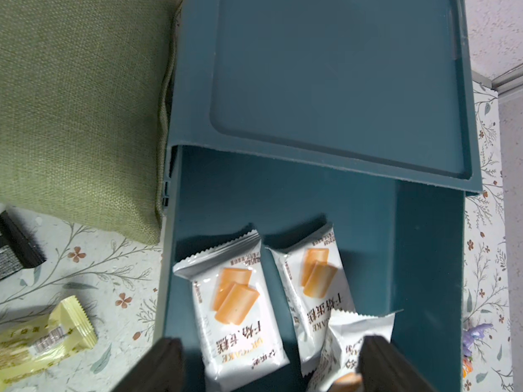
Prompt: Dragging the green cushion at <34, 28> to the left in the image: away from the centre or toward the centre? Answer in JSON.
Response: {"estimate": "away from the centre"}

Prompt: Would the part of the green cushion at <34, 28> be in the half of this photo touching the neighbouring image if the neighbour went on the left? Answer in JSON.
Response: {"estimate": "yes"}

